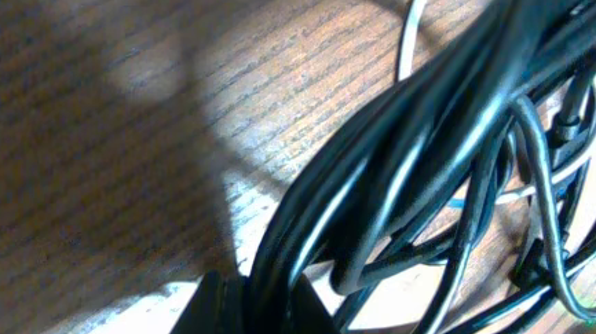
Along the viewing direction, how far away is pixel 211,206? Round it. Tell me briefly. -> Pixel 211,206 appears at a camera distance of 10 cm.
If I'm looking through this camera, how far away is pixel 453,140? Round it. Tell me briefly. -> The camera is separated from pixel 453,140 by 7 cm.
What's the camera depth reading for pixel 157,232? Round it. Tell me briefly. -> In camera coordinates, pixel 157,232 has a depth of 10 cm.
